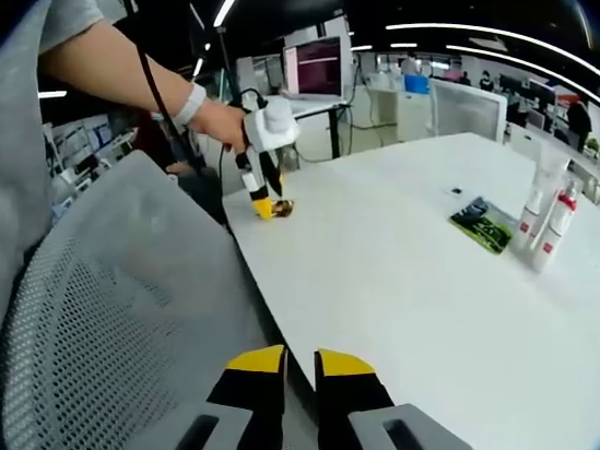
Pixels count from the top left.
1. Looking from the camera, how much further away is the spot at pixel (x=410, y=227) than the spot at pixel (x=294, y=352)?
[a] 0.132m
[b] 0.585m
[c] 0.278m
[a]
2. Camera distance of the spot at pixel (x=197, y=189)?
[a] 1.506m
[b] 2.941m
[a]
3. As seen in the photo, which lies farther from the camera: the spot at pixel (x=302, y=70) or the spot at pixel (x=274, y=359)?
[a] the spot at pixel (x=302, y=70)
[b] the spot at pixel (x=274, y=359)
[a]
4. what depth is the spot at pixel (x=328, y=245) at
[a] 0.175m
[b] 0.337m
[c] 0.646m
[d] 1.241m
[b]
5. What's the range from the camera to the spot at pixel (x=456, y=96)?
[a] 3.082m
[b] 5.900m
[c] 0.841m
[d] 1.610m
[c]
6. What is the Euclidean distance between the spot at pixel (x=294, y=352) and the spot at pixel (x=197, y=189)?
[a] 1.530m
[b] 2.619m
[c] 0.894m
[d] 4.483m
[a]
